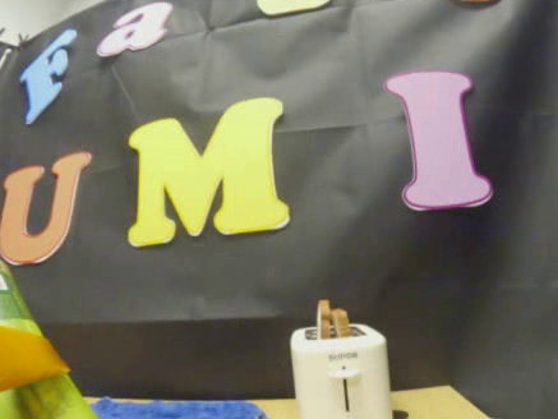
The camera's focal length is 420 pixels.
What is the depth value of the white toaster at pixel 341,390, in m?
0.455 m.
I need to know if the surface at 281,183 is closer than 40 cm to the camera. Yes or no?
No.
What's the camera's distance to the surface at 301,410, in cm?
47.4 cm.
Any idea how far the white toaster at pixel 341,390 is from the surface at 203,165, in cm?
58.2 cm.
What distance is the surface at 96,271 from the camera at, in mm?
823 mm.
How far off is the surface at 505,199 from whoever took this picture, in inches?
26.1 in.
